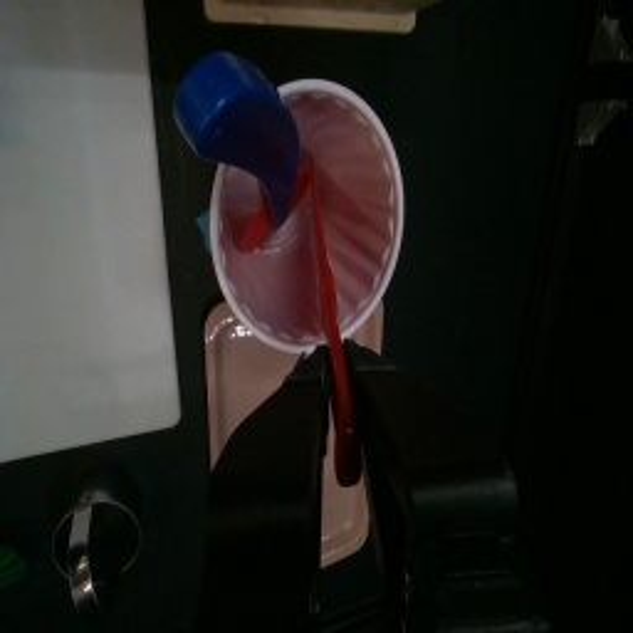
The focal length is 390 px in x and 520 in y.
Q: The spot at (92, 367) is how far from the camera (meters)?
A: Depth: 0.28 m.
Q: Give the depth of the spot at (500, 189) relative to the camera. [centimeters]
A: Its depth is about 37 cm.
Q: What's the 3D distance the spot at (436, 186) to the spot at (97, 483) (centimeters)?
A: They're about 33 cm apart.
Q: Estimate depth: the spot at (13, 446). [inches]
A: 11 in or so.
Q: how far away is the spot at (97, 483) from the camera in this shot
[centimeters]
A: 30 cm from the camera.
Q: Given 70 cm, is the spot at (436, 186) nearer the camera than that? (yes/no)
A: Yes
